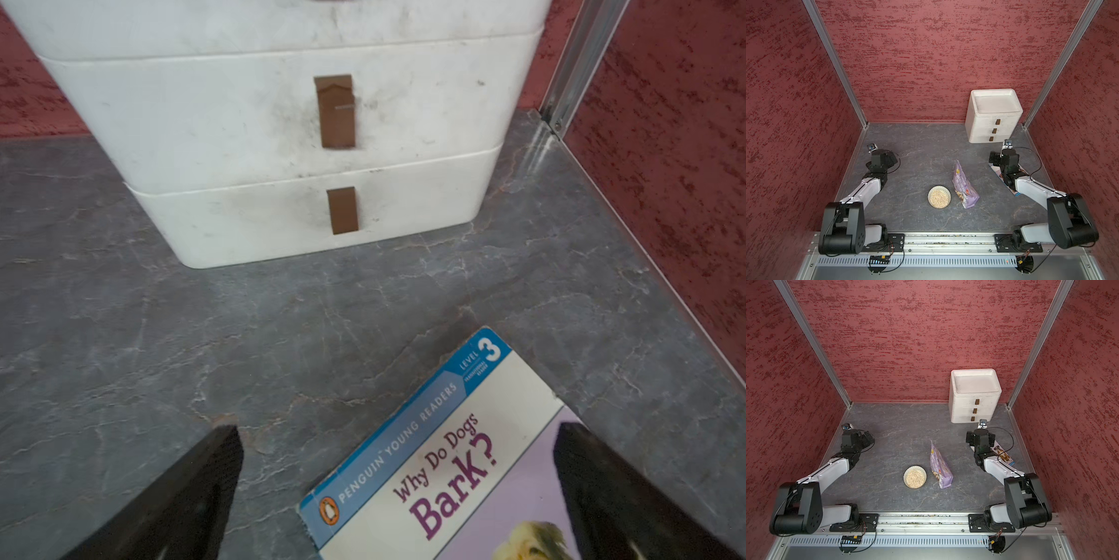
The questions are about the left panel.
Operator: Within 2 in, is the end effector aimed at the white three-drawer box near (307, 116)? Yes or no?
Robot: no
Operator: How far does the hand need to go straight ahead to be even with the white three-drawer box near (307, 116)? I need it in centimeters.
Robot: 14.7 cm
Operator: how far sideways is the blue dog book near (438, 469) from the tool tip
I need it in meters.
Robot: 0.025 m right
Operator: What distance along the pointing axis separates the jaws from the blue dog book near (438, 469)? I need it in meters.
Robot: 0.058 m
